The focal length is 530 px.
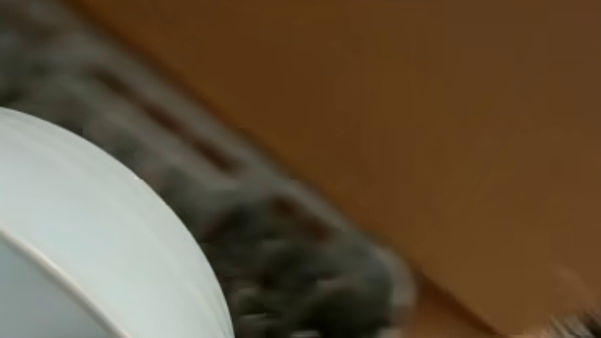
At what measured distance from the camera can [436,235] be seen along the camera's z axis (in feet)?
1.852

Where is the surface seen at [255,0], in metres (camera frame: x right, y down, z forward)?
(-0.043, -0.150, 0.482)

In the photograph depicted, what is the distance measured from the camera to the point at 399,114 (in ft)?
1.643

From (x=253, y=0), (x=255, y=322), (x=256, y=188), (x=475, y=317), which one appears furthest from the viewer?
(x=475, y=317)

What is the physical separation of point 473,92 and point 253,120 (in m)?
0.213

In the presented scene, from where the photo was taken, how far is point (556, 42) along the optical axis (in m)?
0.427

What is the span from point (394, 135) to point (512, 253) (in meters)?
0.171

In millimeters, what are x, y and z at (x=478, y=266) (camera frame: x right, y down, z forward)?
(183, 102, 568)

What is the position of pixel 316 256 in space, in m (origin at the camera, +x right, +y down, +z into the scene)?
(0.013, 0.076, 0.456)

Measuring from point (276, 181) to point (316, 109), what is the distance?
118 mm

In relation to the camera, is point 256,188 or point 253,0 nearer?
point 256,188

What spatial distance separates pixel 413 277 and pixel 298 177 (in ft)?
0.559

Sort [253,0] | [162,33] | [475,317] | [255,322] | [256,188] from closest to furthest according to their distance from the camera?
[255,322] < [256,188] < [253,0] < [162,33] < [475,317]

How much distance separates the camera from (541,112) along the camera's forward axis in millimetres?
460

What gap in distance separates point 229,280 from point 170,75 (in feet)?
0.810

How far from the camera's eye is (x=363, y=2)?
1.489ft

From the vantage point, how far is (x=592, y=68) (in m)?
0.430

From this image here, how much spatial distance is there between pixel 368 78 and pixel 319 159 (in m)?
0.105

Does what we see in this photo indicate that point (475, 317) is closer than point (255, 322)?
No

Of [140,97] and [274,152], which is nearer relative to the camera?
[140,97]

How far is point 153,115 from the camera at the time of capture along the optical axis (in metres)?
0.437

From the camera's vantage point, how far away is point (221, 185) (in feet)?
1.477

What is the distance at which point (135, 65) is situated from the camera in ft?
1.389
